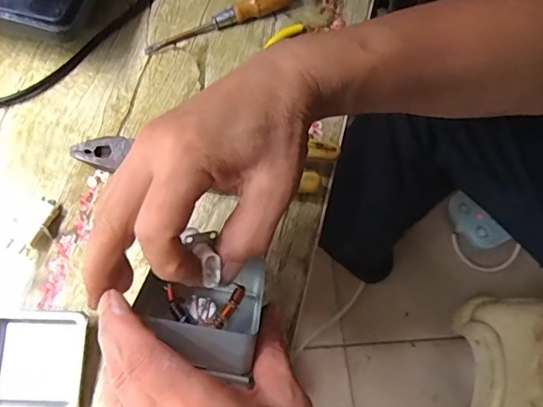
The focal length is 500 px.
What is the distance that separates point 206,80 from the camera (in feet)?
1.512

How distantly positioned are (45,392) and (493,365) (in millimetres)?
616

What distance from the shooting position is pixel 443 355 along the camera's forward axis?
2.798ft

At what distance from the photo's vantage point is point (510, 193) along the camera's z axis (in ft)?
1.557

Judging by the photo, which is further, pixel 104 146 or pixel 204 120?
pixel 104 146

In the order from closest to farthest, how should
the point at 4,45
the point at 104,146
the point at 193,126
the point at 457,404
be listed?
the point at 193,126 → the point at 104,146 → the point at 4,45 → the point at 457,404

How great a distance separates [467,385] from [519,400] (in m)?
0.173

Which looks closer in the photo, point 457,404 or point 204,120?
point 204,120

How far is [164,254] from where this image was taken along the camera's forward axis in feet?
0.796

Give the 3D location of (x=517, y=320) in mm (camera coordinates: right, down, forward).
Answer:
(345, 164, 726)

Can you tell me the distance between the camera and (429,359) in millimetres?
850

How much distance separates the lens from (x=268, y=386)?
270mm

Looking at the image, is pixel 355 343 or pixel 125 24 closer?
pixel 125 24

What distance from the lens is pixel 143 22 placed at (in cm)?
48.0

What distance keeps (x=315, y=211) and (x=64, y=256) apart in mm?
205

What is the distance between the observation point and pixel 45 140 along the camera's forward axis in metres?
0.422

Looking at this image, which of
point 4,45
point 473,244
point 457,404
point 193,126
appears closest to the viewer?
point 193,126

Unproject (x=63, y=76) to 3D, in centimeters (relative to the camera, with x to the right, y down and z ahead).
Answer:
(-19.2, -11.7, 44.8)

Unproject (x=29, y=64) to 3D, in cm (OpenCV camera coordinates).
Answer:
(-22.6, -12.9, 45.1)

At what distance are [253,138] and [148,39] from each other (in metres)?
0.274

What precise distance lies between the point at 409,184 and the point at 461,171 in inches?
3.53

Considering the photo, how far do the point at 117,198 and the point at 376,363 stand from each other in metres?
0.695

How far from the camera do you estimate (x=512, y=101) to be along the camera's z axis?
0.351 m
